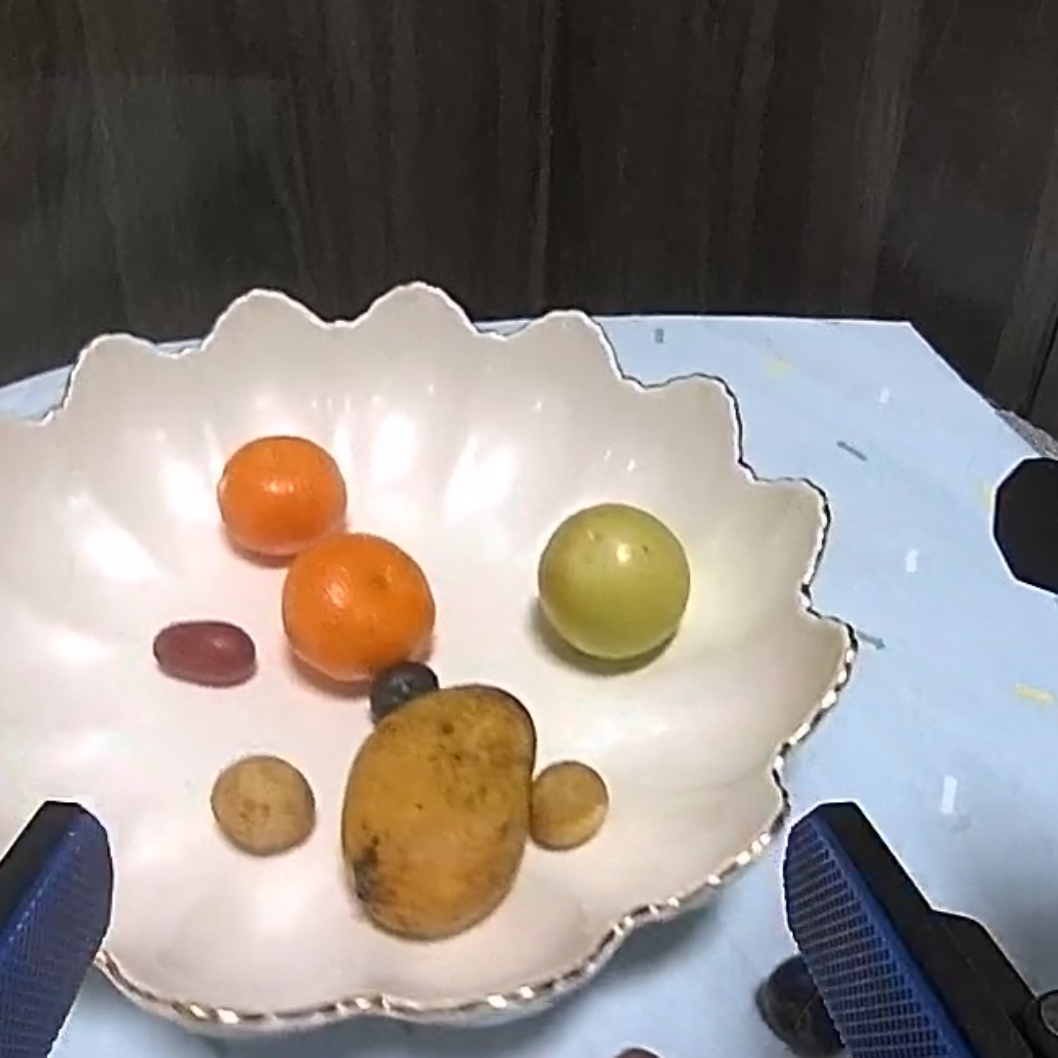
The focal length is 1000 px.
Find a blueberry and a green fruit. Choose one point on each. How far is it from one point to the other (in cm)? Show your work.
Blueberry: pixel (409, 677), depth: about 29.0 cm
Green fruit: pixel (617, 575), depth: about 29.4 cm
Offset in the image plane: about 6.8 cm
Depth offset = 29.4 - 29.0 = 0.4 cm
Distance = sqrt(offset in the image plane^2 + depth offset^2) = sqrt(6.8^2 + 0.4^2) = 6.8 cm
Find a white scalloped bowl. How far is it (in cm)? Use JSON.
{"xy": [12, 692], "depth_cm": 28.6}
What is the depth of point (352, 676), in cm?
29.8
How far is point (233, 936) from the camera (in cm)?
24.1
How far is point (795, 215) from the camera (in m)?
0.555
